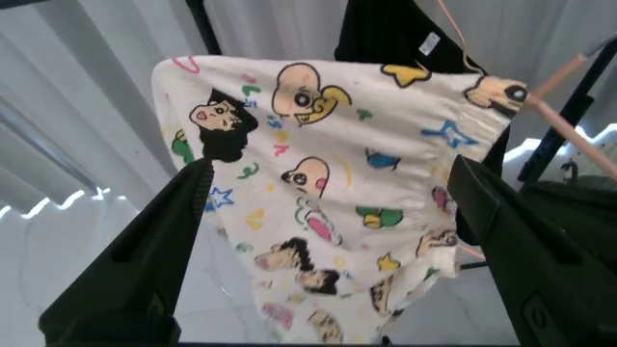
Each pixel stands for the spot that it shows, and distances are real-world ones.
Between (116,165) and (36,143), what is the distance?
316 millimetres

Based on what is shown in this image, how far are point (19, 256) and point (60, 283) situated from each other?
11.31 inches

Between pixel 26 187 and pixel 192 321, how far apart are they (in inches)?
42.30

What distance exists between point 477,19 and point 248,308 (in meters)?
1.266

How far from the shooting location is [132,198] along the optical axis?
153.2 centimetres

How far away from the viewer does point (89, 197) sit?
153.9cm

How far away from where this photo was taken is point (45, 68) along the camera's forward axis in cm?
97.0

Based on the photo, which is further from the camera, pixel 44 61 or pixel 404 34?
pixel 44 61

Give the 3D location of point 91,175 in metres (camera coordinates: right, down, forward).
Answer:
(-1.001, 0.005, 1.440)

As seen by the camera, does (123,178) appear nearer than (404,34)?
No

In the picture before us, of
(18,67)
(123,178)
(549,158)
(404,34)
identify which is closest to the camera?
(404,34)

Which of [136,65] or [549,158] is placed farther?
[136,65]

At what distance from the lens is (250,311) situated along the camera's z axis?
3.842 feet

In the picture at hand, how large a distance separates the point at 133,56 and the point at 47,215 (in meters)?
1.053

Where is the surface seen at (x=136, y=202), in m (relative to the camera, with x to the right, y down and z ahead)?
(-0.824, 0.136, 1.507)

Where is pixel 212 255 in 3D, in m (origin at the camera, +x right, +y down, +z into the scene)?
(-0.394, 0.340, 1.310)

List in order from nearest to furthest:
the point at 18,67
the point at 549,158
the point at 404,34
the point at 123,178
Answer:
1. the point at 404,34
2. the point at 549,158
3. the point at 18,67
4. the point at 123,178

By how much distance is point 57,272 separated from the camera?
4.373 ft

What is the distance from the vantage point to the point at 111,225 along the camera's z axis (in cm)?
143.6

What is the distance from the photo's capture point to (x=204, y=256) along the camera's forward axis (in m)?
1.311

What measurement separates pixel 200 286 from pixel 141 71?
0.827 meters

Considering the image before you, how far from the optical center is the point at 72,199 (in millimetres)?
1542

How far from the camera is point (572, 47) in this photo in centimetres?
104.9
